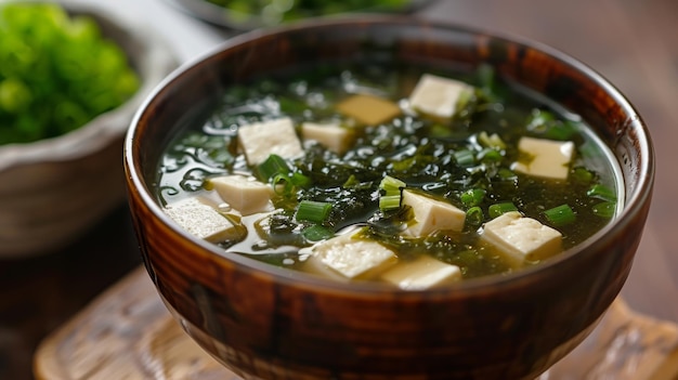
**What is the maximum extent of the tofu cube located at (353, 256)? Roughly is fine.**
I'd say 2 cm.

**how far is it the bowl rim located at (376, 288) to the tofu cube located at (353, 256)
Roughly is fine.**
Best guess: 3 cm.

**Estimate the camera's range to the tofu cube located at (353, 256). Roughly is fine.**
Its depth is about 34 cm.

